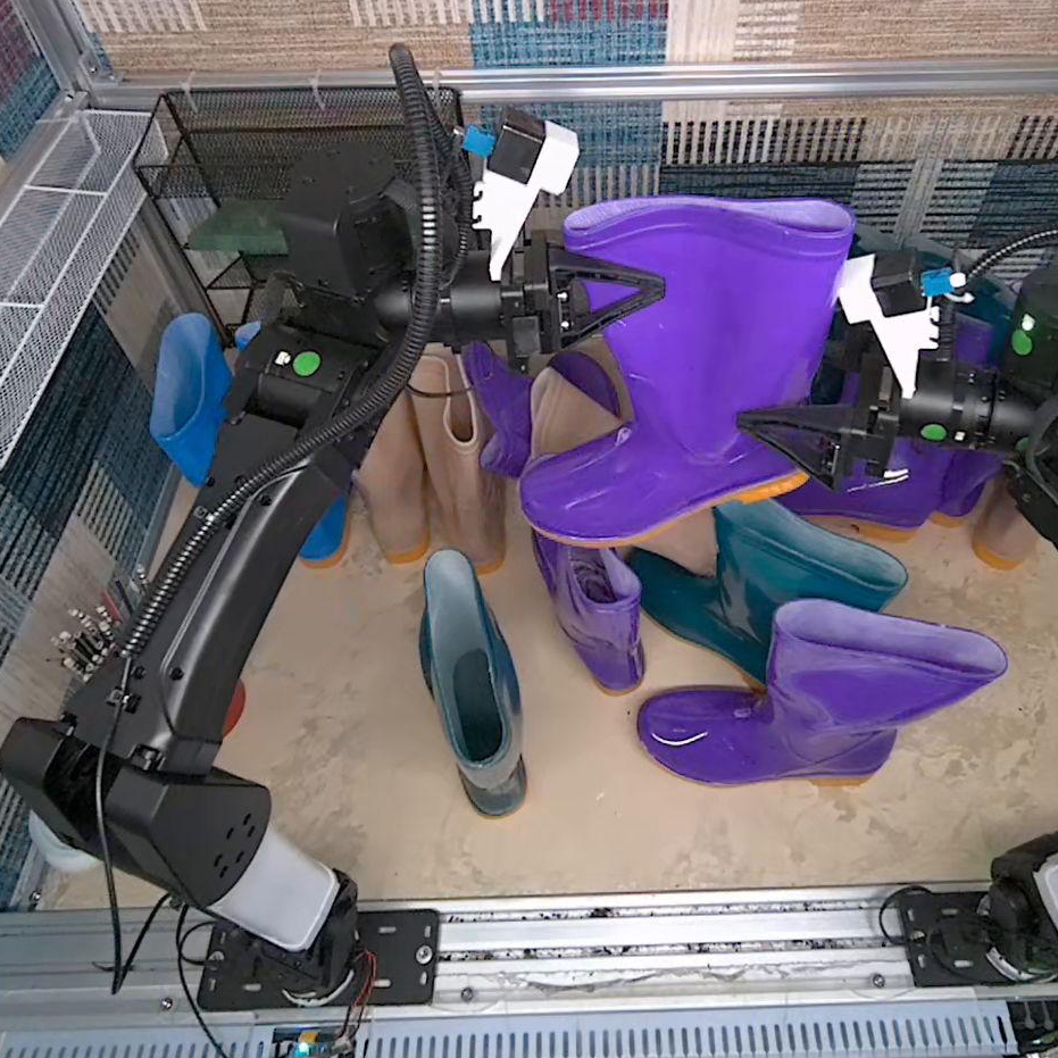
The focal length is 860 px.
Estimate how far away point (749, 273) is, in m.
0.503
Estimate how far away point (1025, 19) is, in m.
0.930
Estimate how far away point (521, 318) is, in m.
0.505
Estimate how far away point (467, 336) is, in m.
0.536
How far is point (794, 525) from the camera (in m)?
0.722
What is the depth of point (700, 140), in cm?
104.8
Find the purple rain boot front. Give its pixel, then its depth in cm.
(869, 661), 64.2 cm
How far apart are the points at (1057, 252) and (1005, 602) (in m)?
0.515
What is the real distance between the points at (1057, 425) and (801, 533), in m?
0.253
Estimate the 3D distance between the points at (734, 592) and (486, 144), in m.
0.501
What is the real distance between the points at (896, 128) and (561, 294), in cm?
69.8
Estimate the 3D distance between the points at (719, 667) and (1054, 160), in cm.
75.0
